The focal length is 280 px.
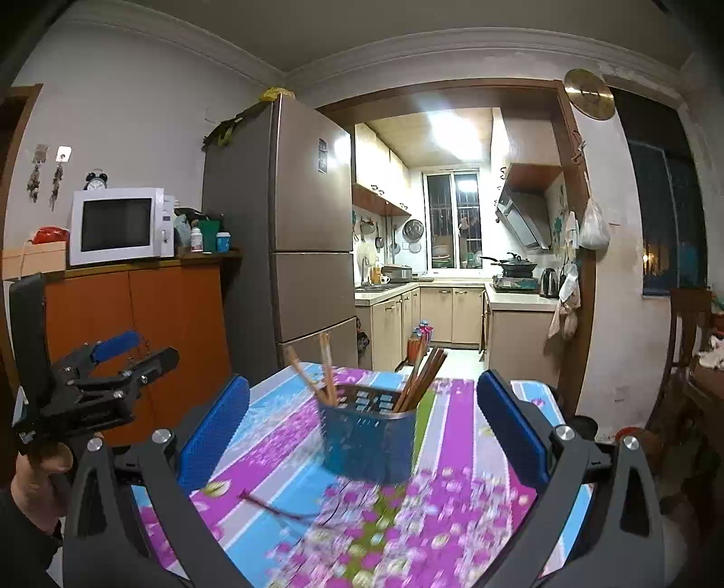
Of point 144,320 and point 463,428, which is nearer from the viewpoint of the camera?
point 463,428

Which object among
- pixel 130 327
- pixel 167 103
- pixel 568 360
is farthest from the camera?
pixel 568 360

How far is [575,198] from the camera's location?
3.685 ft

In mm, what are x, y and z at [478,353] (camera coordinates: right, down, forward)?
(1291, 613, 2910)

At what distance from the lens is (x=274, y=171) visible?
93.7 cm

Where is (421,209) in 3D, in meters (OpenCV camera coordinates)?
(0.764, -1.196, 3.512)

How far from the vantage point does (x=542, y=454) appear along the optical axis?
0.062m

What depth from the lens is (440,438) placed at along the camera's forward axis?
460 millimetres

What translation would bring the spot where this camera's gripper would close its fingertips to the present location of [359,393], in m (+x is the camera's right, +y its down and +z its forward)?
(-0.007, 0.111, 0.287)

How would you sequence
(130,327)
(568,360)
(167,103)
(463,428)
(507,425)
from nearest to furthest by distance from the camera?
1. (507,425)
2. (463,428)
3. (130,327)
4. (167,103)
5. (568,360)

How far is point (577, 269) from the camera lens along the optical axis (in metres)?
1.160

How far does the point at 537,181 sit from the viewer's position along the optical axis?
1.613 m

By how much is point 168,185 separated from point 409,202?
2910 mm

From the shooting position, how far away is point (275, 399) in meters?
0.638

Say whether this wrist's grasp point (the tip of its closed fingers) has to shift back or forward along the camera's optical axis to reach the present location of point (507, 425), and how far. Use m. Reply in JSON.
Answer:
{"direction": "back", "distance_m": 0.045}

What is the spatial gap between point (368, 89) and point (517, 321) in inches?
67.52

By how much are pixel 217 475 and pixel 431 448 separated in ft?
1.225

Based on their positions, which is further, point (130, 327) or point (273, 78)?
point (273, 78)

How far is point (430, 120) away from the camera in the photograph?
6.791ft

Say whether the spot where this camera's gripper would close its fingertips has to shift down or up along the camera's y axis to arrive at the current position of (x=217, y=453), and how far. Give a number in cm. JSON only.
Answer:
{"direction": "down", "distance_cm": 2.1}

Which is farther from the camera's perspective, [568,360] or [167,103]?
[568,360]

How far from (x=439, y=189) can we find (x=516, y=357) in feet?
8.735

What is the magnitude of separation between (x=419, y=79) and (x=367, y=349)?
6.004 feet

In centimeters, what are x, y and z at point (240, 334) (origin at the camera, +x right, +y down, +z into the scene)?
(-54.6, 15.6, 113.9)

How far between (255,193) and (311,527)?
3.614ft

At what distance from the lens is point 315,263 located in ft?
3.847

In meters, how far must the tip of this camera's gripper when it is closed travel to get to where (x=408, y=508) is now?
0.310
